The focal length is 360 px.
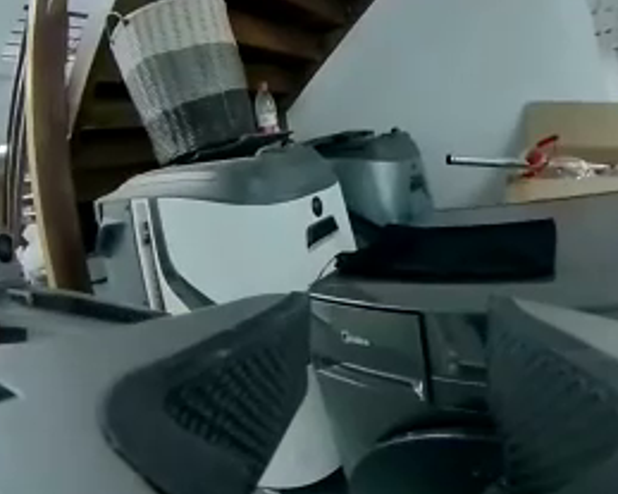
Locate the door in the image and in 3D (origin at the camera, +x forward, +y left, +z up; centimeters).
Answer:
(368,340), at (50.4, -7.7, -12.7)

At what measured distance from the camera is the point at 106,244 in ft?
3.510

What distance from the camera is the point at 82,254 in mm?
1564

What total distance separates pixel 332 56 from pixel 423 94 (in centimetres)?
61.3

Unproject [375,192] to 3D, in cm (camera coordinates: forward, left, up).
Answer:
(142.5, -26.2, 21.2)

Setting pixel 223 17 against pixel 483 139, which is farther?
pixel 483 139

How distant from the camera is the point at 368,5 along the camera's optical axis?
1673 mm

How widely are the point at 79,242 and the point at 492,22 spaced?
2.178 metres

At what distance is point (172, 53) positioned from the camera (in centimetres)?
89.4

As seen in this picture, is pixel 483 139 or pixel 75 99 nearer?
pixel 75 99

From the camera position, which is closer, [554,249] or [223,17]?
[554,249]

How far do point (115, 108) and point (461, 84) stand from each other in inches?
66.76

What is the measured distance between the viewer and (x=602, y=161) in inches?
45.30

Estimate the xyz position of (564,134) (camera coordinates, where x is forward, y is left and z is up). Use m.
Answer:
(1.266, -1.107, 0.433)

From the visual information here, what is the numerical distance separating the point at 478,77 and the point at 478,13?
0.344 meters

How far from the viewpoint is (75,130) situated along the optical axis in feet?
4.766

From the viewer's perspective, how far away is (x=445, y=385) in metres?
0.446

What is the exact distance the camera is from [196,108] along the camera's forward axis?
956 millimetres
